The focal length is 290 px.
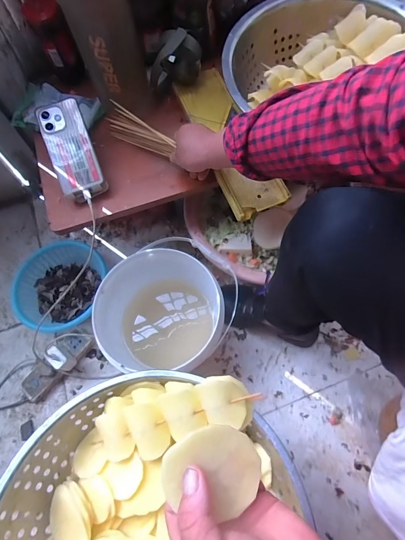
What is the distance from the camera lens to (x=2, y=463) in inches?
23.63

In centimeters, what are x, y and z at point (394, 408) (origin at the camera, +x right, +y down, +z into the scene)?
(33.4, 24.0, 51.0)

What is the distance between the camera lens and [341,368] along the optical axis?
66.1 cm

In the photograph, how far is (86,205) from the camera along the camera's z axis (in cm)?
53.0

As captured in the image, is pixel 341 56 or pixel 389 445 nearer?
pixel 389 445

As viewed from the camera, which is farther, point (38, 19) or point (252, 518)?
point (38, 19)

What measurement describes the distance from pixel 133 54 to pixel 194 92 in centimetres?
12.6

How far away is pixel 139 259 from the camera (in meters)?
0.568

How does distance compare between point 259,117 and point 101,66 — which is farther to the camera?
point 101,66

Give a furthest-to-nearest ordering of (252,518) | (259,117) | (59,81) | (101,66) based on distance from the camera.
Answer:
1. (59,81)
2. (101,66)
3. (259,117)
4. (252,518)

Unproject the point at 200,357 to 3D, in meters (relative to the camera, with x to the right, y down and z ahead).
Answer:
(-0.003, 0.146, 0.486)

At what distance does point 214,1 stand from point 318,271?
57.2 cm

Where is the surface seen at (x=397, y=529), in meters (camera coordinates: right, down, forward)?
(0.286, 0.380, 0.430)

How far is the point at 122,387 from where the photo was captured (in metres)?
0.380

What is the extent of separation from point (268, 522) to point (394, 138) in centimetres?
29.7

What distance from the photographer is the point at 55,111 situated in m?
0.512

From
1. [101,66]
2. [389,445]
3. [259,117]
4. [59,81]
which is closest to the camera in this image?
[259,117]

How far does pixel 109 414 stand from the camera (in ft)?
1.176

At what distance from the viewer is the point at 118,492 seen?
13.35 inches

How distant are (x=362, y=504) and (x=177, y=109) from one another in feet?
2.803

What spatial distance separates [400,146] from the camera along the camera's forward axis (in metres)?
0.221

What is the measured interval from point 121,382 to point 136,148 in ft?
1.396

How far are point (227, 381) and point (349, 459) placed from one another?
16.97 inches
